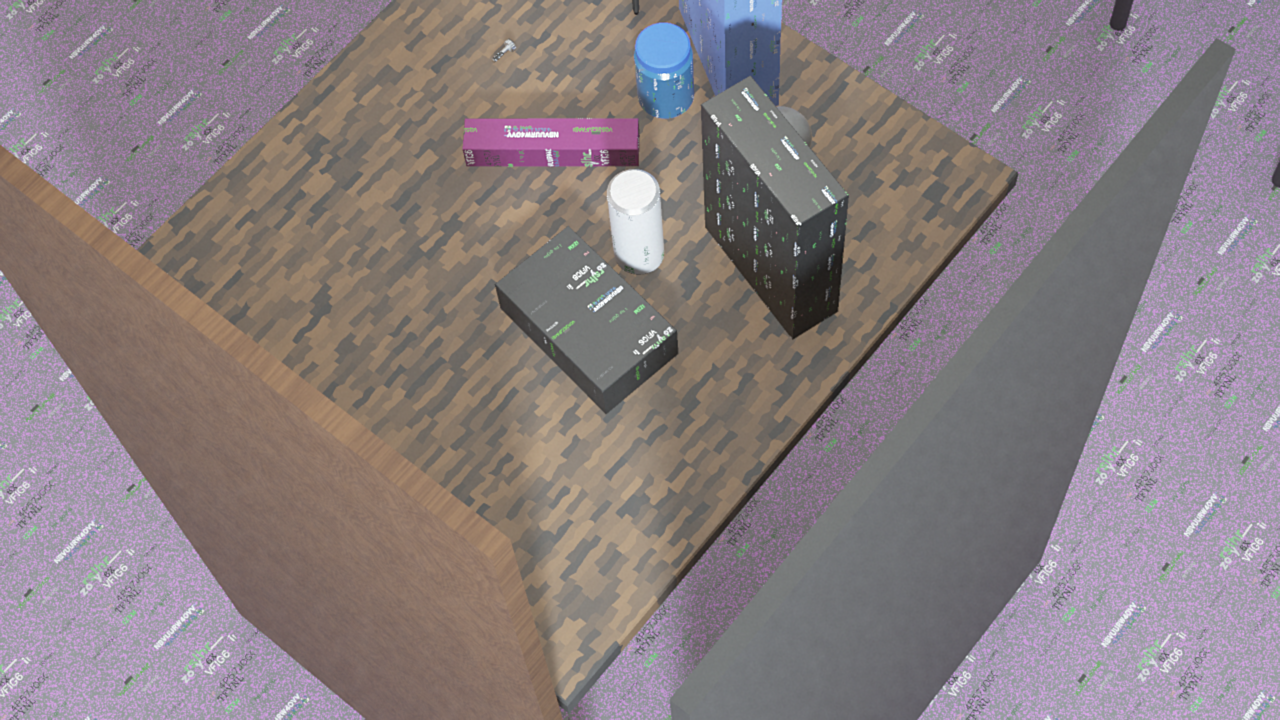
- camera-to-can at 636,221 distance: 7 feet.
- which nearer point 339,710 vs the box at 552,142: The box at 552,142.
- the jar at 664,70 distance to camera: 7 feet.
- point 462,709 camera range: 7 feet.
- depth reading for point 630,367: 7 feet.
